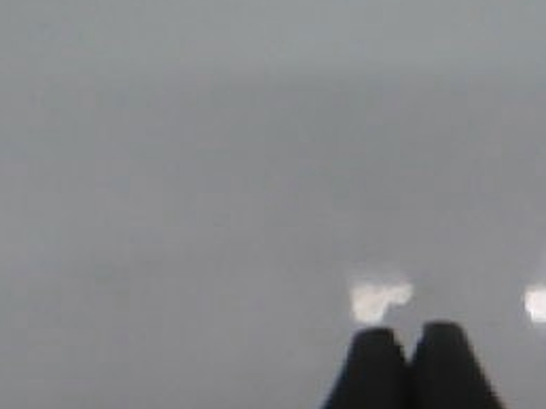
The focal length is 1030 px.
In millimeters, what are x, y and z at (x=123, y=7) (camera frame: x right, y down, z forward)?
(-31, -41, 220)

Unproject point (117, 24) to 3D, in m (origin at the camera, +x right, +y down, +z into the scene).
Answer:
(-0.032, -0.038, 0.220)

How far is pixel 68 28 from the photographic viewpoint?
0.728 feet

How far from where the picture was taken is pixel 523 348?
7.98 inches

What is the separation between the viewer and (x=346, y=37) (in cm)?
21.0

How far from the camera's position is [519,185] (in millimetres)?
203

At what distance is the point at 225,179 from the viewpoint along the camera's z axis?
215 millimetres

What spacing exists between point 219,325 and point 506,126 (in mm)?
71

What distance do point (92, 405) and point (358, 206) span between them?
2.62 inches

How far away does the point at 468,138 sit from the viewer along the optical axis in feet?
0.673

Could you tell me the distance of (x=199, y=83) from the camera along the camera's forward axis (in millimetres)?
216

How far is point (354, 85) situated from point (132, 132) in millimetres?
47

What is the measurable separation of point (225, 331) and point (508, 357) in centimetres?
5.7

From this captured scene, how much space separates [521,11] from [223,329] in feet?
0.289

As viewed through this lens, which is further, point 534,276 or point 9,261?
point 9,261

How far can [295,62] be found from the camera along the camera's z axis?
21.2 centimetres

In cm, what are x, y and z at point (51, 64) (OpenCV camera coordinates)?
(-4.6, -2.9, 22.3)

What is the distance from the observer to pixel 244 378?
21.3 cm

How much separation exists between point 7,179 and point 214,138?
44mm
